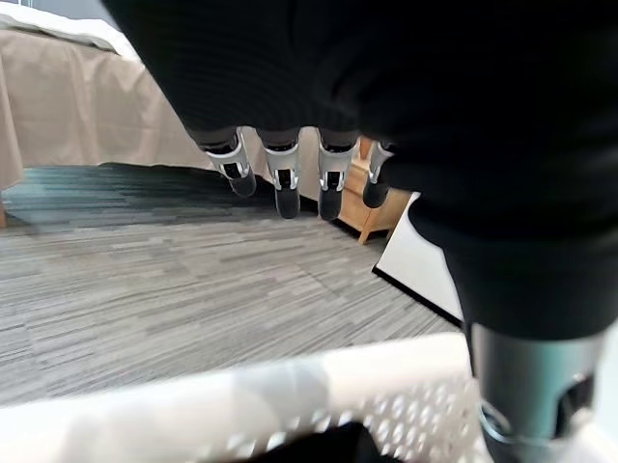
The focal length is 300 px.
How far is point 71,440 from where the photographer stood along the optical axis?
0.338 ft

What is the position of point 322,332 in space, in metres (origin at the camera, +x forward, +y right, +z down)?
(0.880, 0.016, 0.245)

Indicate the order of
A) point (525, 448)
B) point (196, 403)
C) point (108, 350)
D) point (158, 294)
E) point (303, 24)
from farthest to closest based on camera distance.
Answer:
point (158, 294)
point (108, 350)
point (196, 403)
point (525, 448)
point (303, 24)

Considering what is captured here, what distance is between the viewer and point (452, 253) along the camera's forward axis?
0.210 ft

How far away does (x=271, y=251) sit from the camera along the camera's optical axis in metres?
1.128

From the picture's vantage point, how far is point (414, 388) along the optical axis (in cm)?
16.1

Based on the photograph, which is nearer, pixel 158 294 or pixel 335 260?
pixel 158 294

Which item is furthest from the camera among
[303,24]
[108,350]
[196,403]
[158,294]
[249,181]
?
[158,294]

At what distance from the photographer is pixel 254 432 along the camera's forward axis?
0.122 m

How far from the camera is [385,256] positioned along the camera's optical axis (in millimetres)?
1283

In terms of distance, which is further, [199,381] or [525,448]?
[199,381]

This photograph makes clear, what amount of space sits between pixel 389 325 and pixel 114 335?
77.2 centimetres

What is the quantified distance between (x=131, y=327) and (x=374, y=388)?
72.3 centimetres

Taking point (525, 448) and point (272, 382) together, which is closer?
point (525, 448)

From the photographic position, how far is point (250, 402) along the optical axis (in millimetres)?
128

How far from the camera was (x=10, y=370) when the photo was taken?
0.546 metres

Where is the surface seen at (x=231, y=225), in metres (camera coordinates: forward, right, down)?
(1.181, -0.333, -0.091)

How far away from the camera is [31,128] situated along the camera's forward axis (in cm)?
77.8

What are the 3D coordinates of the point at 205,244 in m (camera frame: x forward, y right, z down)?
(1.033, -0.380, -0.013)

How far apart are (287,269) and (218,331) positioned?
0.363 metres

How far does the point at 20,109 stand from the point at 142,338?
2.142ft

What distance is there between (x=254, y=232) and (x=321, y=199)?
3.410 feet

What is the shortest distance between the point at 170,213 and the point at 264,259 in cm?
39.1
